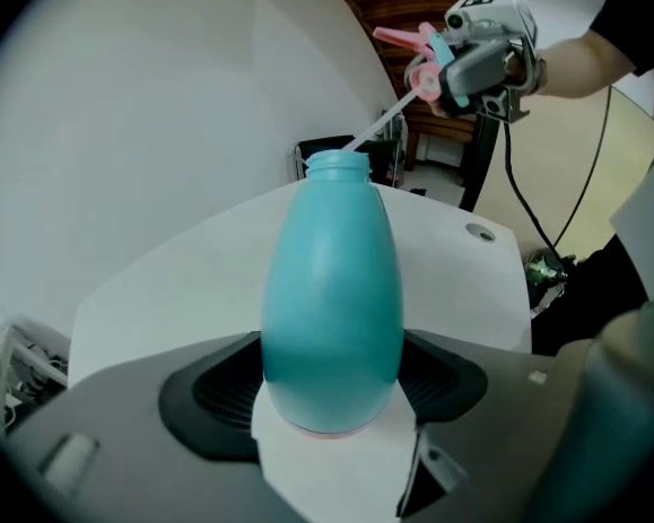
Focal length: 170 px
Of the point at (281, 123) and the point at (294, 207), the one nearer the lens is the point at (294, 207).
Between the point at (477, 259) and the point at (293, 159), the lens is nearest to the point at (477, 259).
The direct distance between the point at (282, 287) and the point at (293, 159) works out to 134.1 centimeters.
Comparing the point at (397, 323) and the point at (459, 200), the smaller distance from the camera belongs to the point at (397, 323).
